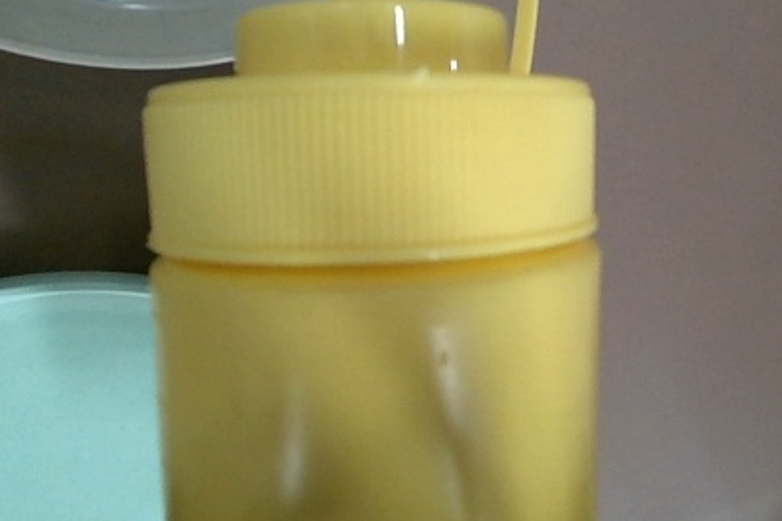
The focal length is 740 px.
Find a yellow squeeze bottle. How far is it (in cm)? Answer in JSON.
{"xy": [377, 269], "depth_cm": 7.8}
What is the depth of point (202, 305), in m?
0.081
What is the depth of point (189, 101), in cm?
8.2
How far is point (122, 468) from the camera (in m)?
0.278
